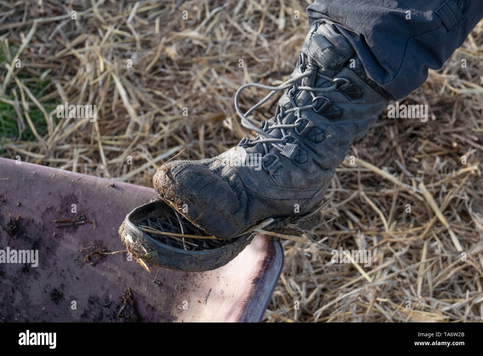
Estimate the distance between the camera and the muddy boot at (282, 144). (Unit: cm) Reply in plain English. The camera sees the muddy boot at (282, 144) at a depth of 107.2 cm.
please estimate depth for the boot tongue at (328, 49)
(Unit: cm) Reply in plain English. The distance between the lens and the boot tongue at (328, 49) is 104.1 cm.
Say the depth of the rubber sole at (170, 252). (Unit: cm) Reply in plain English. From where the picture was taken, the rubber sole at (170, 252) is about 95.2 cm away.
What distance separates pixel (36, 239) from the camera in cm? Reply in plain English. The camera sees pixel (36, 239) at a depth of 112.5 cm.
So how far away from us is pixel (175, 235) in this picture in cm? Reply in plain English. Relative to the camera, pixel (175, 235) sits at a depth of 99.0 cm.
How far away from the viewer does pixel (446, 266) sit in cm? Reply in plain English. Along the camera's viewing axis, pixel (446, 266) is 138.3 cm out.
Calculate the distance from the boot tongue at (328, 49) to the muddy boot at (282, 144). (Unit: cm) Reply in plain English. A string stretched from the boot tongue at (328, 49) to the muddy boot at (282, 144) would measure 16.4 cm.
